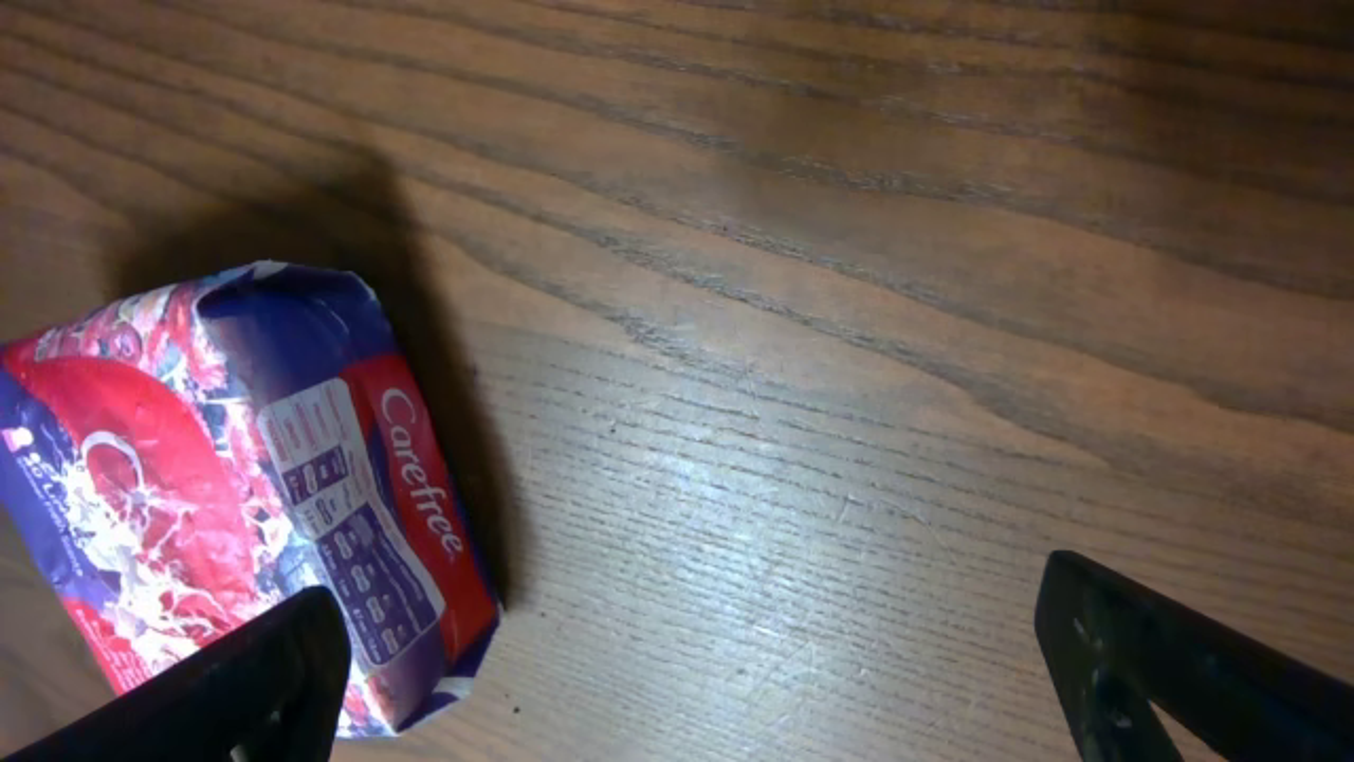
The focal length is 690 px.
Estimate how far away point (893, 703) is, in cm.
19.3
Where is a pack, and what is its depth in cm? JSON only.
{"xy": [233, 487], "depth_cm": 16.1}
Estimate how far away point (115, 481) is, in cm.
17.0
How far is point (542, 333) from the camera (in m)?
0.188
